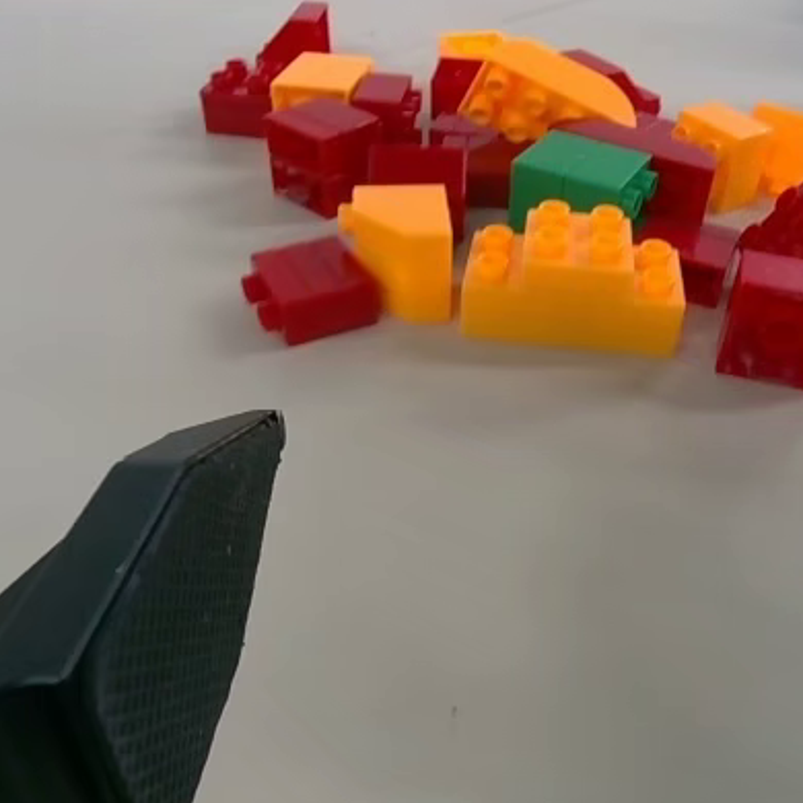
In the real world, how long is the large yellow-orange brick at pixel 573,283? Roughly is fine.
6cm
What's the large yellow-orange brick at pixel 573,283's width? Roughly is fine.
4cm
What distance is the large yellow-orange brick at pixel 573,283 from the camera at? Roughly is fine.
22cm
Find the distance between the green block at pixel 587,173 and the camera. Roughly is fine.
25cm
